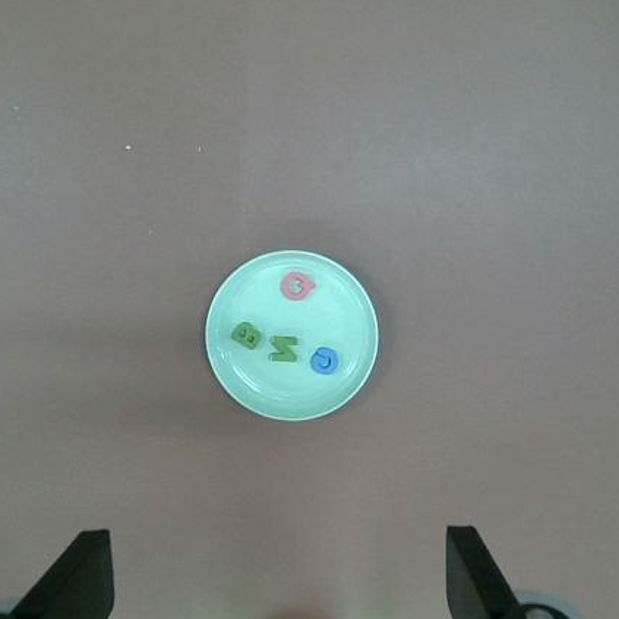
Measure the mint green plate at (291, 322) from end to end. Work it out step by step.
True size ≈ 19.7 cm
Opposite edges: (207, 335), (378, 335)
Apparent size = 378 - 207 = 171 px
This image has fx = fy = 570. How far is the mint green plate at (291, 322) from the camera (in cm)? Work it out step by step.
Distance = focal length * true size / apparent size = 570 * 19.7 / 171 = 65.7 cm
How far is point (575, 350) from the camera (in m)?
0.67
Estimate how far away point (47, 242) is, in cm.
66.1
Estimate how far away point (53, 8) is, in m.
0.62
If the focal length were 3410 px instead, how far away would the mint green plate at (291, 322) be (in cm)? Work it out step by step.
Distance = focal length * true size / apparent size = 3410 * 19.7 / 171 = 392.8 cm
